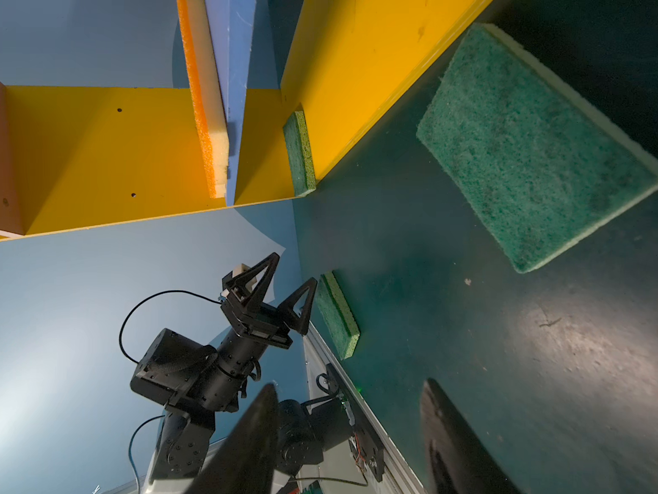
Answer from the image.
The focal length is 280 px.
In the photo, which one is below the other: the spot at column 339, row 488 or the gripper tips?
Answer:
In the photo, the spot at column 339, row 488 is below the gripper tips.
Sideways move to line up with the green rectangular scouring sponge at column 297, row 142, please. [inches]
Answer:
2.7 in left or so.
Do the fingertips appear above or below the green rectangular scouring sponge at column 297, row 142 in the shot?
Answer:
The fingertips appear below the green rectangular scouring sponge at column 297, row 142 in the shot.
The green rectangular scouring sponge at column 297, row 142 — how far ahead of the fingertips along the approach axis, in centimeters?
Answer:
39.7 cm from the fingertips.
